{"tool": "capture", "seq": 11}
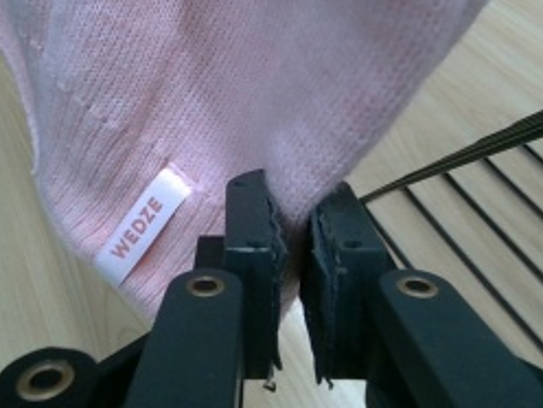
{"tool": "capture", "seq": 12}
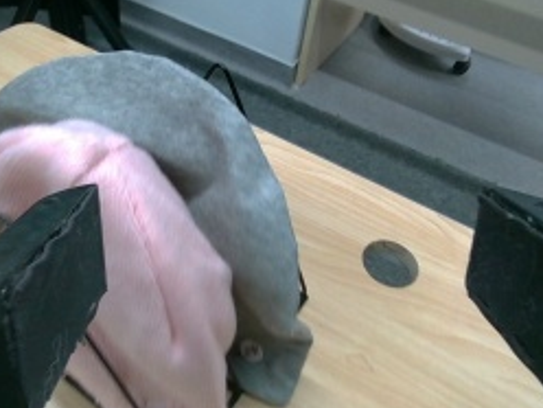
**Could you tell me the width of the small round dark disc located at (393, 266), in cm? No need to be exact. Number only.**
5

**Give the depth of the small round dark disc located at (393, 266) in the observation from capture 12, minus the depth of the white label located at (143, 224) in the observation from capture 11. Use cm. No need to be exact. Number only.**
26

